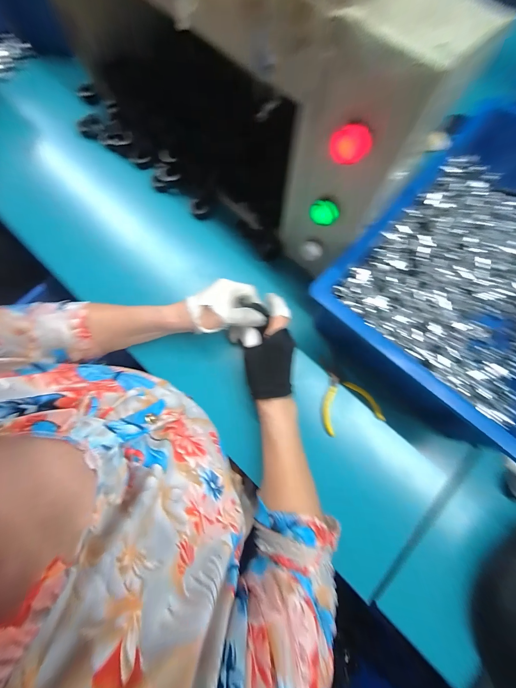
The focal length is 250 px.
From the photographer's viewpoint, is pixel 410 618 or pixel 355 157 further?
pixel 410 618

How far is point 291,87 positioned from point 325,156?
2.49 inches

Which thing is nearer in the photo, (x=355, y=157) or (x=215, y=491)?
(x=355, y=157)

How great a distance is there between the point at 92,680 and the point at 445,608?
41.0cm

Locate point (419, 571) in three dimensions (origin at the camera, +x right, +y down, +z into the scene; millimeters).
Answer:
(214, 305, 338)

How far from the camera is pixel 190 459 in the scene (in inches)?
10.22

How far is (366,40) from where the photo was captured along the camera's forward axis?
0.170 m

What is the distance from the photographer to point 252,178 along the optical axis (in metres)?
0.430

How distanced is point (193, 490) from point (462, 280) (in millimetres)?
475

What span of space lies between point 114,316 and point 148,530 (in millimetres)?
271

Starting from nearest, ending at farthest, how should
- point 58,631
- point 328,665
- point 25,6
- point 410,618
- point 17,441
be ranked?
1. point 58,631
2. point 17,441
3. point 328,665
4. point 410,618
5. point 25,6

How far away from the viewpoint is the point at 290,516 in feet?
0.919

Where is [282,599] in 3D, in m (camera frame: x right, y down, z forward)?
(0.021, 0.223, 0.218)

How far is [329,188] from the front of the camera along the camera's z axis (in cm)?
28.6

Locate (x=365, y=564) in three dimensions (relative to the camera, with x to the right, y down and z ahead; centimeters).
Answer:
(14.4, 30.2, 34.4)

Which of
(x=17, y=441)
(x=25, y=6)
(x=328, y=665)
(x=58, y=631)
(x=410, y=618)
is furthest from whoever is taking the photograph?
(x=25, y=6)

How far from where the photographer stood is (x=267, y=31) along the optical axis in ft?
0.705

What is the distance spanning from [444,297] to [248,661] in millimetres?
461

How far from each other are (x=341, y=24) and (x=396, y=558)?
54.3 cm

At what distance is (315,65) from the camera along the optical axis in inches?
7.86

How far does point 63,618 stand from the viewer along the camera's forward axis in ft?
0.377

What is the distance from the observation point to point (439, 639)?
30.3 centimetres

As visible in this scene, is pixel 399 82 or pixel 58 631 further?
pixel 399 82
